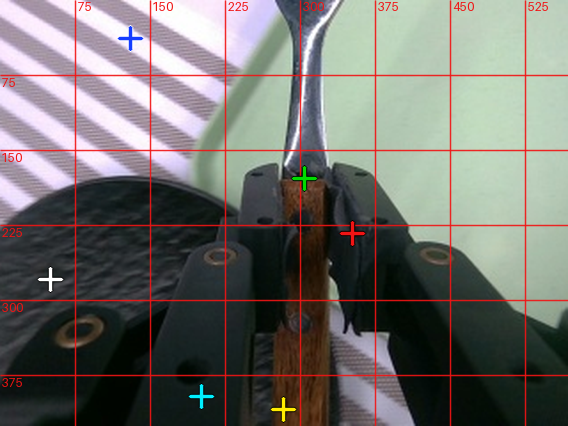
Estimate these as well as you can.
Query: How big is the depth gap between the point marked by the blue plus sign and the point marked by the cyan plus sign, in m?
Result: 0.172
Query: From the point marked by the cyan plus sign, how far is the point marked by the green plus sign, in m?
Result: 0.062
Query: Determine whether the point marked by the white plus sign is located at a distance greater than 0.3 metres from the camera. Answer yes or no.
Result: No
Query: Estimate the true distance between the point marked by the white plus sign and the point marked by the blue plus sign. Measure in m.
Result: 0.141
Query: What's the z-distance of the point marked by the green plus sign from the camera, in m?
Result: 0.097
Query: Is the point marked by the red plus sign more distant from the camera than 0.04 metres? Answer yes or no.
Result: Yes
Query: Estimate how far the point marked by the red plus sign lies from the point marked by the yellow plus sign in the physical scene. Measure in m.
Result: 0.049
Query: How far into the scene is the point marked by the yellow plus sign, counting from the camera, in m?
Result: 0.096
